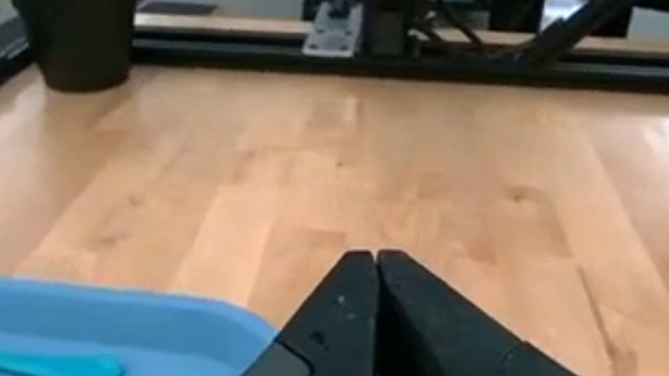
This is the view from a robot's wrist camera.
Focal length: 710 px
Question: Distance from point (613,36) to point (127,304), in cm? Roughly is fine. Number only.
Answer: 69

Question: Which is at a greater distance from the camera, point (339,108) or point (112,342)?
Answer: point (339,108)

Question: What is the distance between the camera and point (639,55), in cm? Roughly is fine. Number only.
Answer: 71

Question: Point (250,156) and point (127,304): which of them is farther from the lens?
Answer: point (250,156)

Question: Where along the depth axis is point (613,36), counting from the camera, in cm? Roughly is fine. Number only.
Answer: 84

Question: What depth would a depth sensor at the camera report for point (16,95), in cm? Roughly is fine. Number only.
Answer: 64

